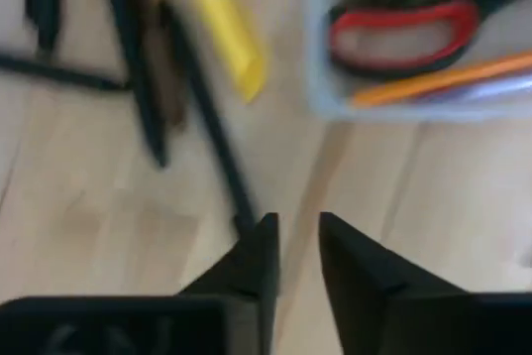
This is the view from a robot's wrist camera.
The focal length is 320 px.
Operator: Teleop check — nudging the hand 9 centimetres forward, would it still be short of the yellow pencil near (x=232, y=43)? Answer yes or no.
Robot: no
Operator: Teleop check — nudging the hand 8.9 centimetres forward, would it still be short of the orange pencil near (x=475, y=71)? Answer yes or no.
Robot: no
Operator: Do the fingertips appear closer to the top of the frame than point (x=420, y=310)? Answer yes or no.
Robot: Yes.
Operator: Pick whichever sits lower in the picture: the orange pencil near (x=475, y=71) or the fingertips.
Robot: In the picture, the fingertips appear lower than the orange pencil near (x=475, y=71).
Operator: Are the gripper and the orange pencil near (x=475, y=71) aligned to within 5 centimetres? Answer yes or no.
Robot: no
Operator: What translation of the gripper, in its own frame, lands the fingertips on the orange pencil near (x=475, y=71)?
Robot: Move the gripper 8.5 centimetres right, 4.9 centimetres up and 6.5 centimetres forward.
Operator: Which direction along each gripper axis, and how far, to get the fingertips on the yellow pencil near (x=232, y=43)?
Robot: Measured from the fingertips in the end effector's frame, the yellow pencil near (x=232, y=43) lies 2.9 centimetres left, 6.1 centimetres up and 6.0 centimetres forward.
